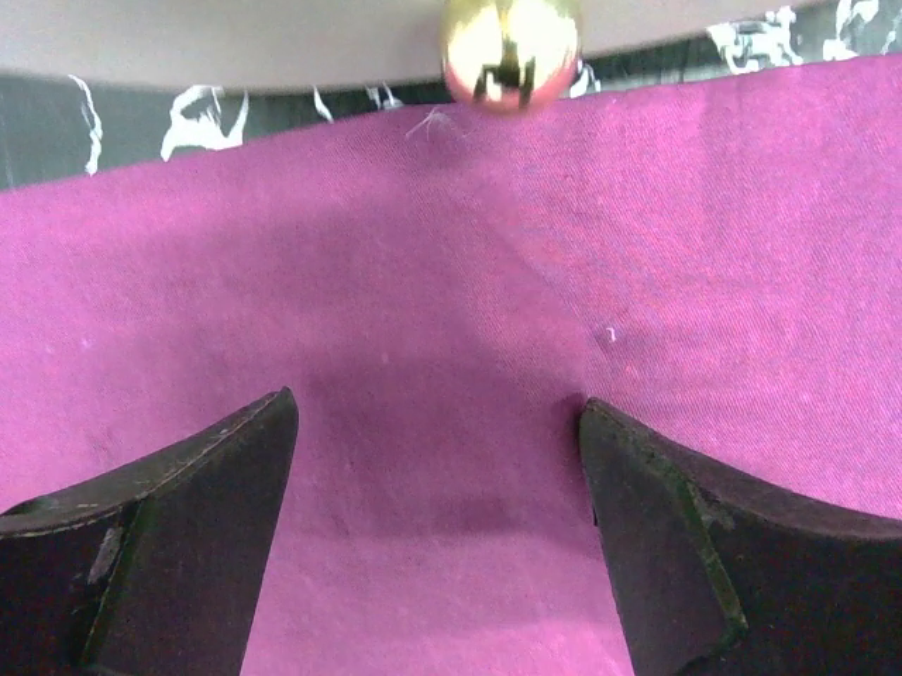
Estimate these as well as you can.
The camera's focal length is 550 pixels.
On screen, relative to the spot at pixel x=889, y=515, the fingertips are higher.
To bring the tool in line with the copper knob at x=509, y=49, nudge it right.
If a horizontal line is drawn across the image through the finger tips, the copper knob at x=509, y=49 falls above it.
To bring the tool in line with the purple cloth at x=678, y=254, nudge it right.
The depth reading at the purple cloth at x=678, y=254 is 0.14 meters.
